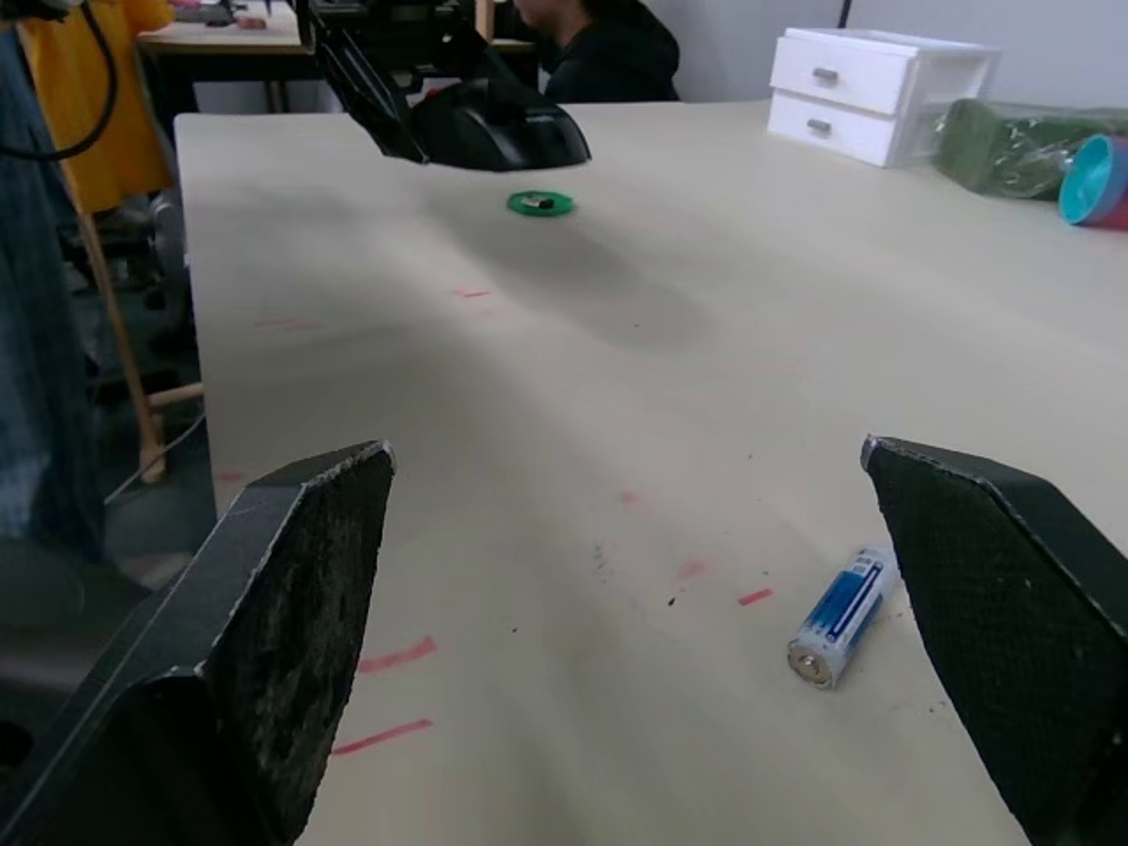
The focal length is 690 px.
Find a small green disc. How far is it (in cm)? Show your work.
Location: (538, 207)
Edge pixels: (508, 204), (573, 204)
Size in pixels = 573 − 508 = 65 px
True size ≈ 4.7 cm
Depth = focal length × true size ÷ size in pixels = 690 × 4.7 ÷ 65 = 49.9 cm
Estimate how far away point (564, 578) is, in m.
0.195
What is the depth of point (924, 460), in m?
0.088
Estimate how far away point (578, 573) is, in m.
0.197
